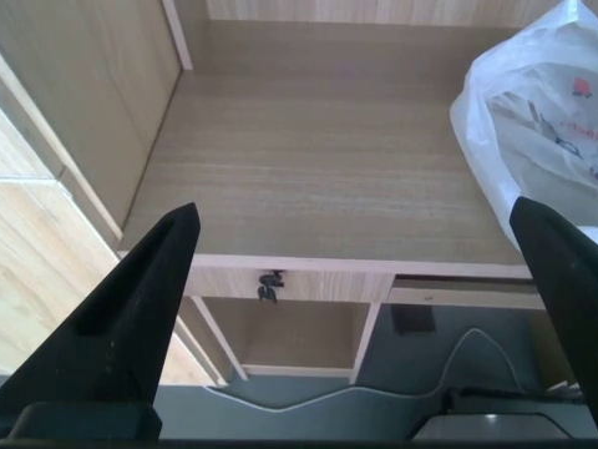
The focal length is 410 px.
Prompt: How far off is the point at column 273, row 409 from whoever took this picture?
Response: ~103.0 cm

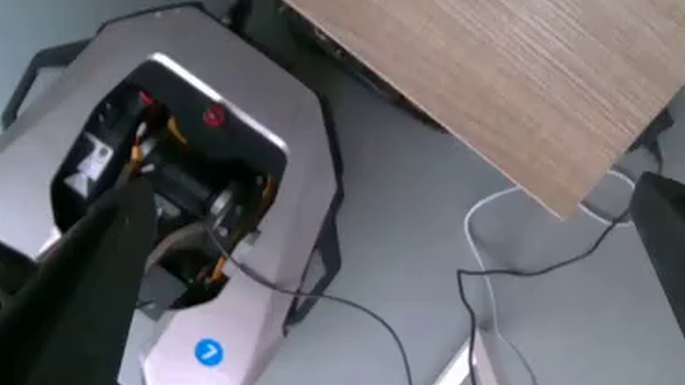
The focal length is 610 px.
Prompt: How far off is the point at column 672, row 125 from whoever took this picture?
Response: ~109.0 cm

